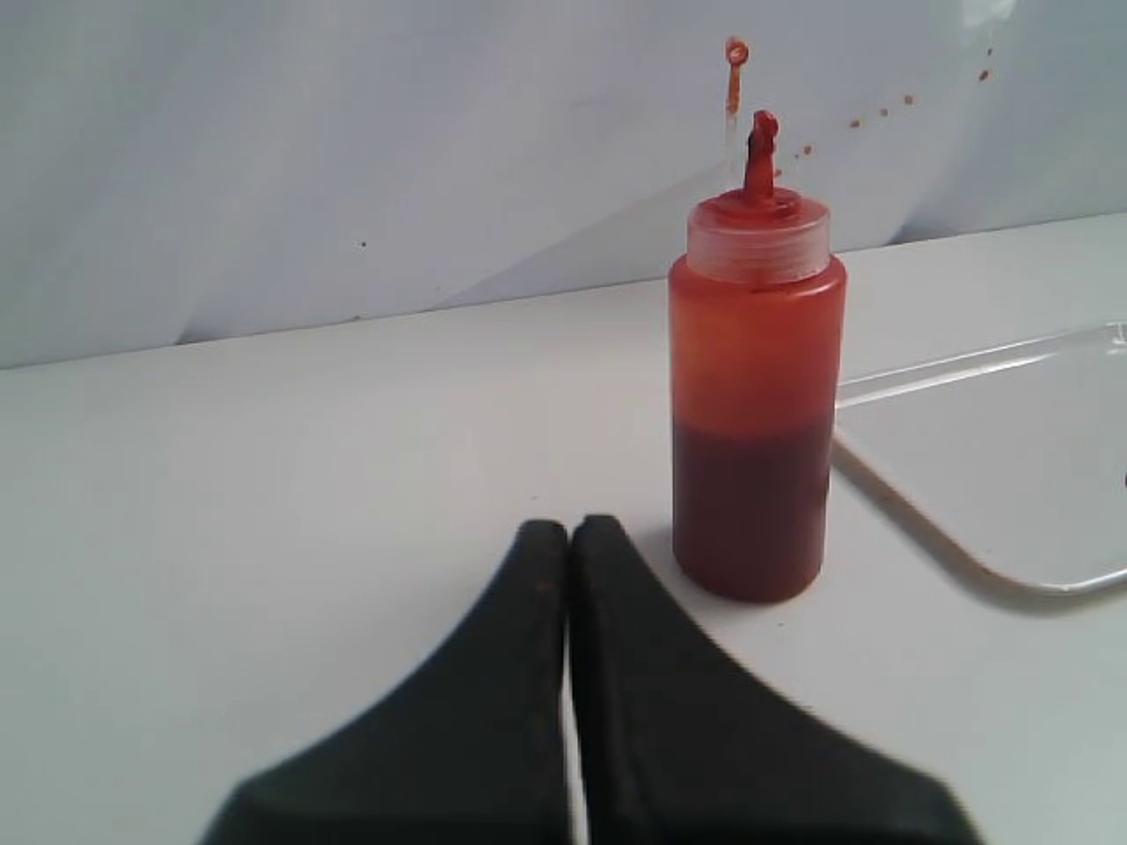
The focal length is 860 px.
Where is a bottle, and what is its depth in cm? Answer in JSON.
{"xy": [758, 286], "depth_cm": 30.9}
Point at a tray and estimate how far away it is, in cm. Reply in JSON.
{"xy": [992, 444], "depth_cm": 47.6}
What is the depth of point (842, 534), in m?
0.420
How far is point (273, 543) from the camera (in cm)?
44.7
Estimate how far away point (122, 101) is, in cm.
57.2
